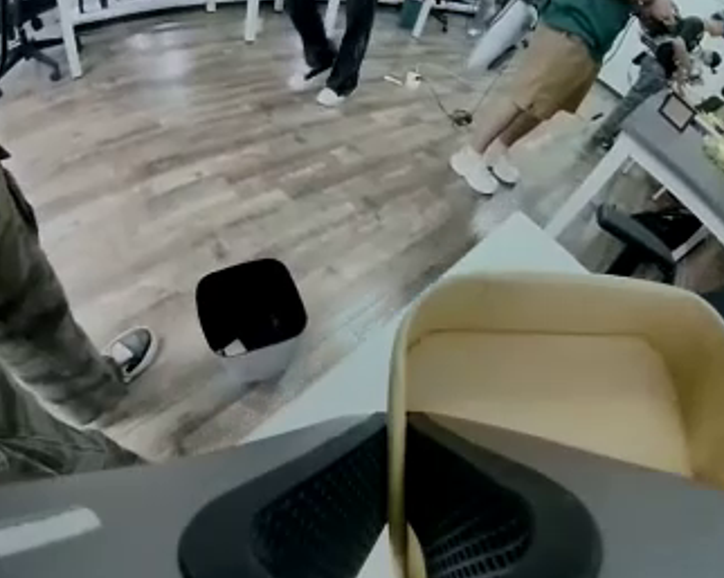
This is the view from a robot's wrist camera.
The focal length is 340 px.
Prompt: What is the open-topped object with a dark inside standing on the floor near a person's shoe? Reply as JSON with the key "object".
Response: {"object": "trash bin"}

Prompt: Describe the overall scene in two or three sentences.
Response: A gripper holds the edge of an empty tan bin in an indoor workspace. Several people stand around on the floor, with white-legged tables and an open waste bin nearby. Some cables and a chair can also be seen.

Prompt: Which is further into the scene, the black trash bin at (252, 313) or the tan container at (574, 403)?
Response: The black trash bin is further away.

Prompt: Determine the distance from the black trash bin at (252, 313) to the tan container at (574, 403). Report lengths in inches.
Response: 37.3 inches or so.

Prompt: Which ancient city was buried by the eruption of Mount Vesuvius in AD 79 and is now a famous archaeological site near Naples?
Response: Pompeii

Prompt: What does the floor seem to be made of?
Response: The floor seems to be made of wood or wood-look planks.

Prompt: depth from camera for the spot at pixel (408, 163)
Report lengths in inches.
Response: The camera is 64.2 inches from the spot at pixel (408, 163).

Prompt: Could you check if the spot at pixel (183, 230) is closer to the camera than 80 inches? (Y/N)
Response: Y

